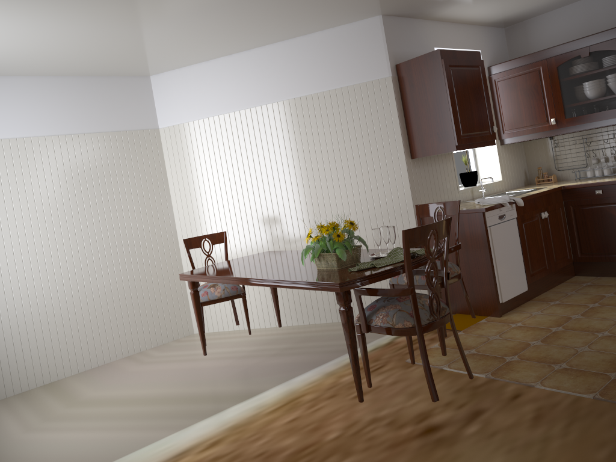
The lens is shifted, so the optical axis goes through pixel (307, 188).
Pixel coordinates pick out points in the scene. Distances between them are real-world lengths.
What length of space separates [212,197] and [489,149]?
2719 millimetres

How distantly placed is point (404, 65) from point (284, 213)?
160 centimetres

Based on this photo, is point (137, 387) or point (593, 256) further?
point (593, 256)

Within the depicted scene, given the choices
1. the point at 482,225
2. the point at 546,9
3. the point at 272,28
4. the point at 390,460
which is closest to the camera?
the point at 390,460

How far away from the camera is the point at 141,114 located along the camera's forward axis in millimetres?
4892

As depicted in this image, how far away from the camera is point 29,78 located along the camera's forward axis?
14.2ft

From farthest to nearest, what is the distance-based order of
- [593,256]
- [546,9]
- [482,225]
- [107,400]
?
[546,9], [593,256], [482,225], [107,400]

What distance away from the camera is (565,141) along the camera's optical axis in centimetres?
516

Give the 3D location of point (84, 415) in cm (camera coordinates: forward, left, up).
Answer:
(335, 141, -143)

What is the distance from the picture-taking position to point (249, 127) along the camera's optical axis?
469 cm

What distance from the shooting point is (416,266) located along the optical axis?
252 centimetres

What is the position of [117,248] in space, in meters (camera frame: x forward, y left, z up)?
(4.62, 1.66, -0.52)

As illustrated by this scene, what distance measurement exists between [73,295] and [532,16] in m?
4.91

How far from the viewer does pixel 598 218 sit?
4466 millimetres

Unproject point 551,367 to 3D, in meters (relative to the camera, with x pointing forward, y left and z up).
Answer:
(2.86, -1.31, -0.97)

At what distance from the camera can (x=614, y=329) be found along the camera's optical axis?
3260 mm

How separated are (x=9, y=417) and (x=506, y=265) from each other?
3641 mm

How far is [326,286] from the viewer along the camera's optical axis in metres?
2.34

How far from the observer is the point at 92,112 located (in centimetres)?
462

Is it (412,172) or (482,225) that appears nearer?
(482,225)

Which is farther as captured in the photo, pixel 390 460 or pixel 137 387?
pixel 137 387

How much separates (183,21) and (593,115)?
3.42 m

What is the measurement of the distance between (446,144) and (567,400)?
206 cm
